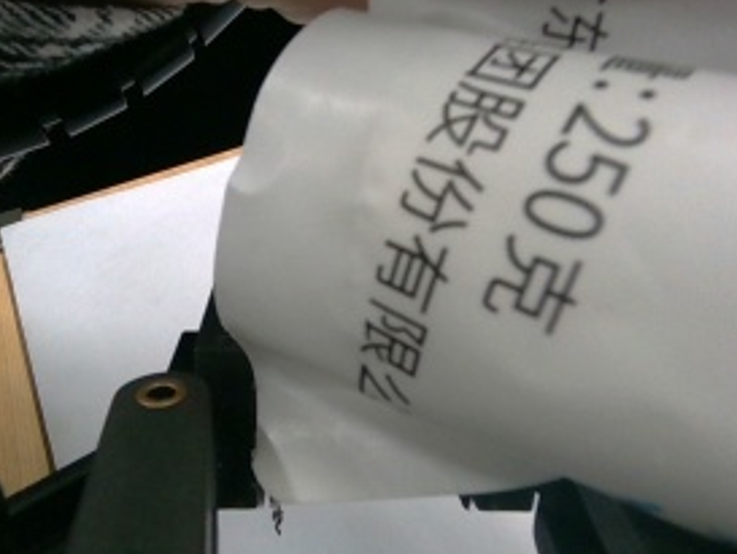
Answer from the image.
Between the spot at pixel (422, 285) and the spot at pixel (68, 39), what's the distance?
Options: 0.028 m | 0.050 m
0.050 m
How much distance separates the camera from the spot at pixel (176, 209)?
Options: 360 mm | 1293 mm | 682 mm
360 mm
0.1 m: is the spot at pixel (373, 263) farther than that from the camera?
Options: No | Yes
No
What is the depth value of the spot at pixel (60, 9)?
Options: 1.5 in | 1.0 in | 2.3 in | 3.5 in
2.3 in
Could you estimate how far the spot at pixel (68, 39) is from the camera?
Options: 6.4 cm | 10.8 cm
6.4 cm
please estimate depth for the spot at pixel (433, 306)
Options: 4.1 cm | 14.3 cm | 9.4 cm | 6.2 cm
6.2 cm
